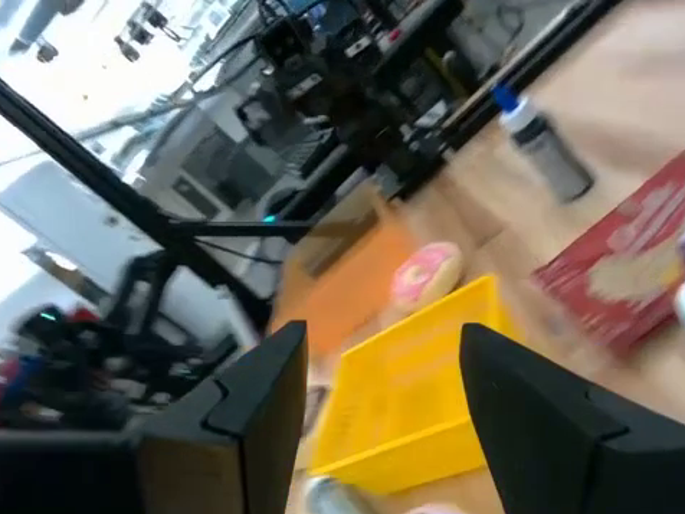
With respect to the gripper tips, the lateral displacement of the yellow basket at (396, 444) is 22 mm to the right.
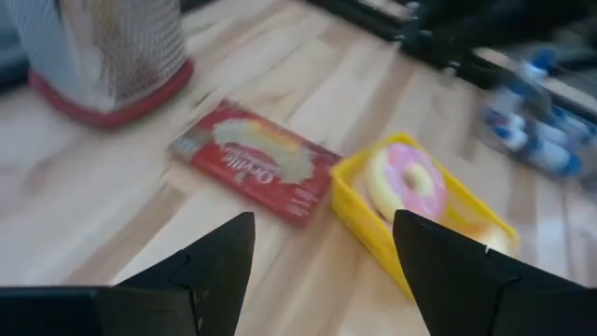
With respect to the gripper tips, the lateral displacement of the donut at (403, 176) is 88 mm to the right.
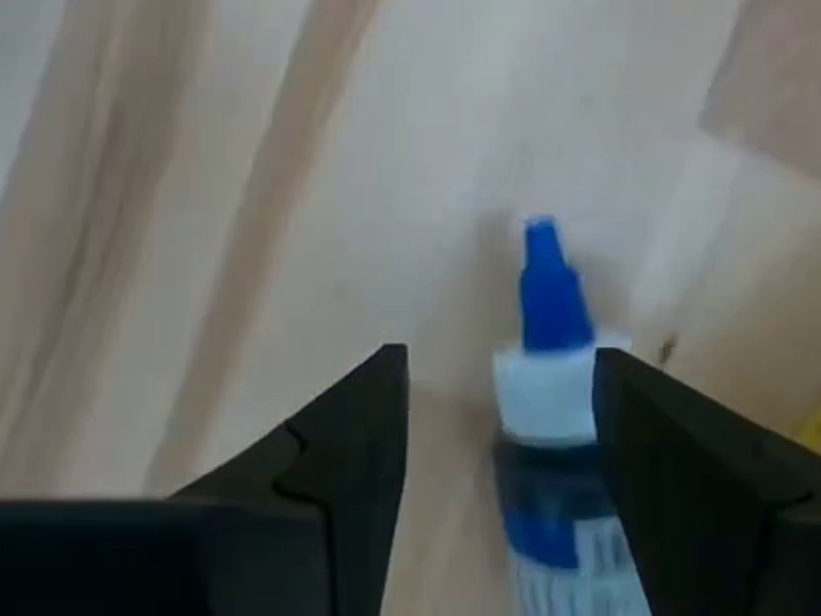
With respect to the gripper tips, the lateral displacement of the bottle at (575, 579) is 13 mm to the right.
